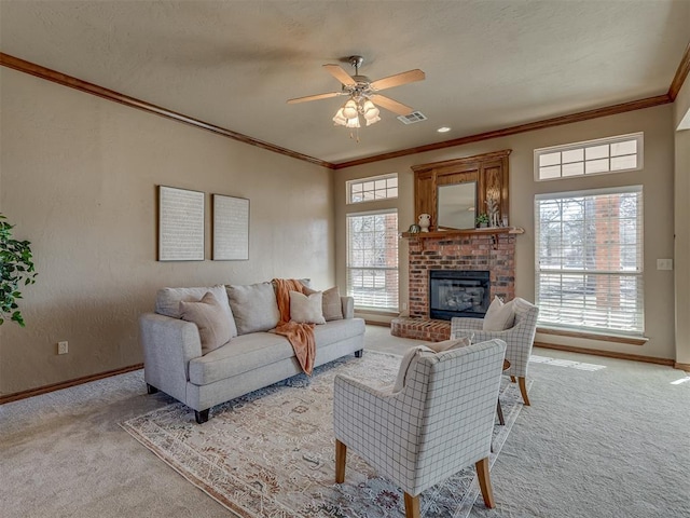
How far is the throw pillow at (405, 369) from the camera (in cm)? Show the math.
Opposite edges: (429, 347), (391, 392)
True size ~ 25.7 cm
Apparent size = sqrt((429 - 391)**2 + (392 - 347)**2) = 59 px
Focal length ~ 350 px
Distance = focal length * true size / apparent size = 350 * 25.7 / 59 = 152.5 cm
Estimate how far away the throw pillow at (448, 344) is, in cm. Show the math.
Opposite edges: (429, 349), (471, 341)
True size ~ 20.6 cm
Apparent size = sqrt((471 - 429)**2 + (349 - 341)**2) = 43 px
Distance = focal length * true size / apparent size = 350 * 20.6 / 43 = 167.7 cm
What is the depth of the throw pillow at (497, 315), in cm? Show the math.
Opposite edges: (497, 296), (497, 331)
True size ~ 30.9 cm
Apparent size = 331 - 296 = 35 px
Distance = focal length * true size / apparent size = 350 * 30.9 / 35 = 309.0 cm
